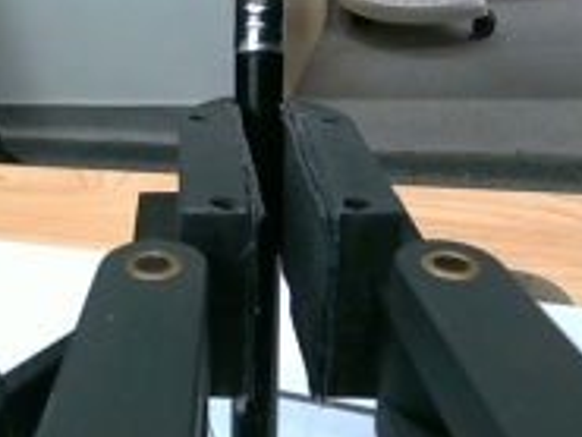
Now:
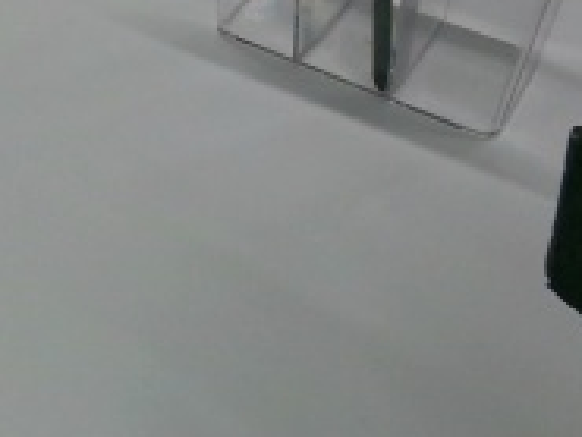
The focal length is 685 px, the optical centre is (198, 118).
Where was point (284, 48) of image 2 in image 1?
out of view
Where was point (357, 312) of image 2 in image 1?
out of view
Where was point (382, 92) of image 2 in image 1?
out of view
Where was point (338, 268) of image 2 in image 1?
out of view
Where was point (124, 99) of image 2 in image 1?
out of view
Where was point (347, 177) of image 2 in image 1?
out of view
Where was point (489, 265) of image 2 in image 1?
out of view
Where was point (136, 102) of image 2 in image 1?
out of view
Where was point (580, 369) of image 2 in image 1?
out of view
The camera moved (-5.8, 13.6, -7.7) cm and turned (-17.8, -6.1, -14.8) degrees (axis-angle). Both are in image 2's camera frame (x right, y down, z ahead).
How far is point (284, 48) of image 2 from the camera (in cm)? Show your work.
Match in image 1: out of view, so can't triangulate
Depth by eye ≈ 28.6 cm
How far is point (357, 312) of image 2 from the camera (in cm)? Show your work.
Match in image 1: out of view, so can't triangulate
Depth by eye ≈ 20.8 cm
